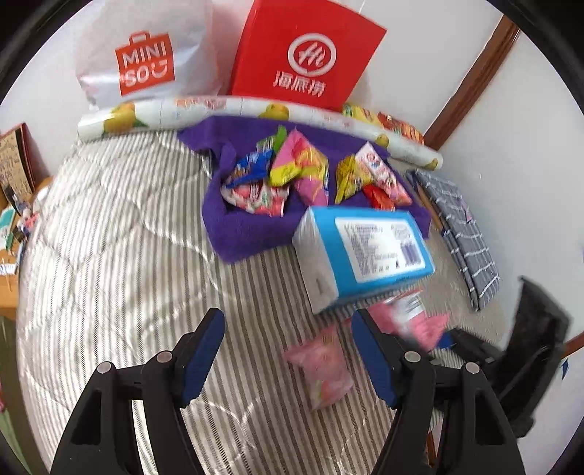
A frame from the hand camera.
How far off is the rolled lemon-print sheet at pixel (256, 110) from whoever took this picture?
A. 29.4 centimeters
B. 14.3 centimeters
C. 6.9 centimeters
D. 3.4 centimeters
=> A
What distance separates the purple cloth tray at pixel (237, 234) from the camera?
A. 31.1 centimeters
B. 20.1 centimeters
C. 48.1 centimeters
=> B
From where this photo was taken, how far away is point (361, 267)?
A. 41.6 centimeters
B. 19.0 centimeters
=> B
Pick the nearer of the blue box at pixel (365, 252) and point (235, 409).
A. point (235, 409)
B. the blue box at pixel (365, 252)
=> A
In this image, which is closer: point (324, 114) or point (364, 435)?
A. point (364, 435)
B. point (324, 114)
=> A
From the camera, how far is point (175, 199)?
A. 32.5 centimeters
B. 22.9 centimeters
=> B
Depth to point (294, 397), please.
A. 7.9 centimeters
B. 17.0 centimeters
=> B
